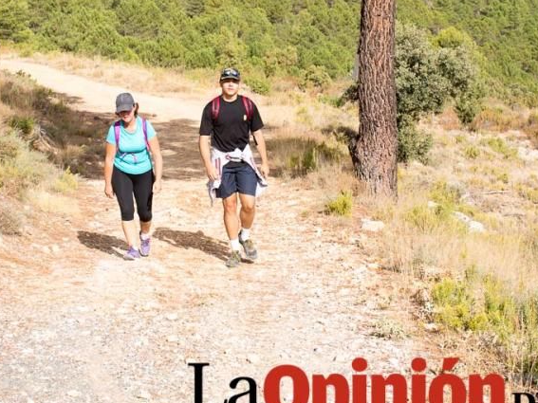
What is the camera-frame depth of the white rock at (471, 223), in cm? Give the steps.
Edges: (454, 214), (484, 231)
Physical span across the line of sight ~ 43.2 cm
Apparent span = sqrt((484 - 454)**2 + (231 - 214)**2) = 34 px
Focal length ~ 720 px
Distance from the camera = focal length * physical span / apparent span = 720 * 43.2 / 34 = 914.8 cm
